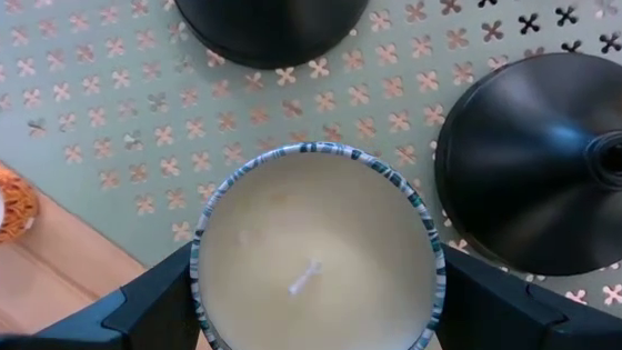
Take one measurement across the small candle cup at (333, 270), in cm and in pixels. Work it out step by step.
Real size: about 5.9 cm
Edge pixels: (190, 273), (444, 268)
Size in pixels = sqrt((444 - 190)^2 + (273 - 268)^2) = 254 px
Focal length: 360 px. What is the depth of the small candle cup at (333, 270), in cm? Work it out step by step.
Distance = focal length * real size / size in pixels = 360 * 5.9 / 254 = 8.4 cm
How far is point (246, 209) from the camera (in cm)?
8.6
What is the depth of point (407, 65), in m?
0.117
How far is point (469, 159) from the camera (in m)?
0.106
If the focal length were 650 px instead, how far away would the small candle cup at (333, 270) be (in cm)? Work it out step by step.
Distance = focal length * real size / size in pixels = 650 * 5.9 / 254 = 15.1 cm
